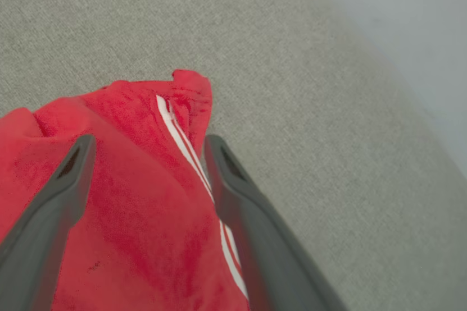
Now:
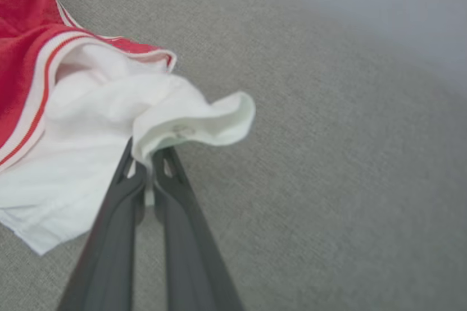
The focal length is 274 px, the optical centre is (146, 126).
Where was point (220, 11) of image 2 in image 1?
[284, 31]
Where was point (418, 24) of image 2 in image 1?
[436, 77]
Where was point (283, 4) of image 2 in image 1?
[343, 38]
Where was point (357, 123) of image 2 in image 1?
[373, 183]
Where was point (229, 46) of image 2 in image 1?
[285, 77]
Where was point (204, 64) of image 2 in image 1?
[258, 91]
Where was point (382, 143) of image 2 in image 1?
[386, 206]
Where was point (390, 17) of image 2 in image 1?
[415, 61]
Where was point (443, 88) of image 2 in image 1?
[445, 160]
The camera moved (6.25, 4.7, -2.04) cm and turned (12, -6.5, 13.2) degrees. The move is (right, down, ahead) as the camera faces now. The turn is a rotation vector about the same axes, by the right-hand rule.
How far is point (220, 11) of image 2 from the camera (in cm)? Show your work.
In image 1: (284, 31)
Lens distortion: small
Without the rotation = (284, 31) rotated by (-12, 6.5, -13.2) degrees = (296, 56)
Disparity in x = 296 - 220 = 76 px
Pixels from centre = 296 - 146 = 150 px
Depth = (focal length * move right - pixels from centre * move ahead) / disparity = (274 * 6.25 - 150 * (-2.04)) / 76 = (1712.5 - (-306)) / 76 = 2018.5 / 76 = 26.6 cm
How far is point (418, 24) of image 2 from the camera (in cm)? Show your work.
In image 1: (436, 77)
Lens distortion: too large to triangulate
Depth by eye ~ 36.5 cm
